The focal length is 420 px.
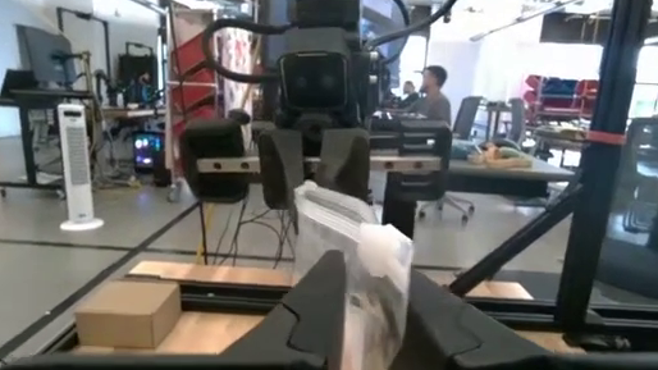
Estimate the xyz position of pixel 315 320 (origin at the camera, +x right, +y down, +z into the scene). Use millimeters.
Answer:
(-2, 22, 66)

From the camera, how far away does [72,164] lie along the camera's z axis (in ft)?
10.56

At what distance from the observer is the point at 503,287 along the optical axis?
80.0 centimetres

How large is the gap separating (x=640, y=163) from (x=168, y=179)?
423.4 cm

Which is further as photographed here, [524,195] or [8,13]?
[8,13]

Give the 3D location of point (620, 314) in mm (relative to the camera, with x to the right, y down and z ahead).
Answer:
(483, 215, 682)

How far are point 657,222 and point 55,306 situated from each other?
3.03m

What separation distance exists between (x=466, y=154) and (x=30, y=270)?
8.772 ft

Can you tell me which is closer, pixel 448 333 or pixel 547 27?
pixel 448 333

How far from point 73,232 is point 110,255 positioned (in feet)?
2.11

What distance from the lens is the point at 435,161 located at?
0.29 metres

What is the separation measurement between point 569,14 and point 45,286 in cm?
546.7

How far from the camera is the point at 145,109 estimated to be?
4.77 meters

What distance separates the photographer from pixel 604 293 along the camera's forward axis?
5.807ft

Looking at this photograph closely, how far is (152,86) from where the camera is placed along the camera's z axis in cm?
497.0

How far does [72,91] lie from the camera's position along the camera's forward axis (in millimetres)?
3684

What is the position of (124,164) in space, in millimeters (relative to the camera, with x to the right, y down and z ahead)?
(-2385, -238, 4798)

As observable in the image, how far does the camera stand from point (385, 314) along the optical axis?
0.285 ft

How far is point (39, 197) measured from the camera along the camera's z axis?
4.01 metres

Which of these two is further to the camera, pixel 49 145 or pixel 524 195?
pixel 49 145

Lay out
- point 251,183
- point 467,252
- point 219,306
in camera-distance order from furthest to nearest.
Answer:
point 467,252
point 219,306
point 251,183

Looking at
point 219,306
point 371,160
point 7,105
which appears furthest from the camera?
point 7,105

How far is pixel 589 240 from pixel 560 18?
4.98 metres
